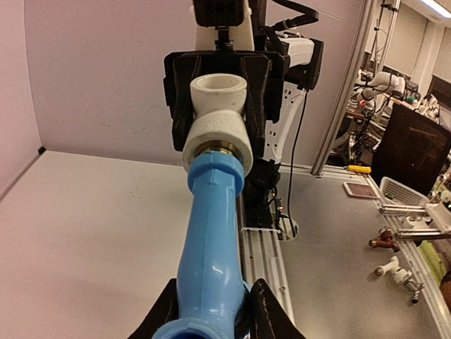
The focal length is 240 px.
Query: Trimming the image from the top edge downward, which of the fitting at (219, 123) or the faucet at (212, 247) stays visible longer?
Result: the faucet
Query: Would the fitting at (219, 123) need a longer hook than the faucet at (212, 247) to pull it in to the camera?
Result: yes
